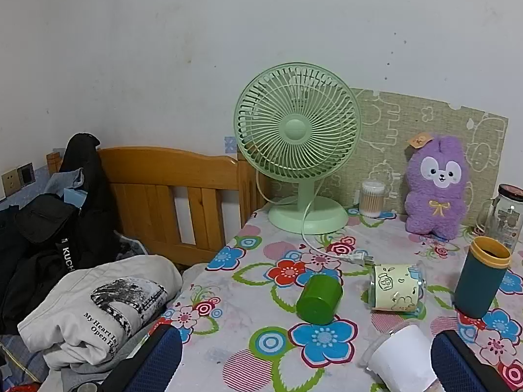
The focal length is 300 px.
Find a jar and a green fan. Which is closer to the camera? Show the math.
Jar: at (506, 216), depth ≈ 51.6 cm
Green fan: at (297, 117), depth ≈ 45.7 cm
Compare the depths: 45.7 < 51.6
Closer: green fan
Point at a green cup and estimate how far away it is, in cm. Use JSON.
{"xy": [487, 262], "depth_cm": 34.5}
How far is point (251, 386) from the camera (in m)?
0.295
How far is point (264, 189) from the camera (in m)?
0.730
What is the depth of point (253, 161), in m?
0.531
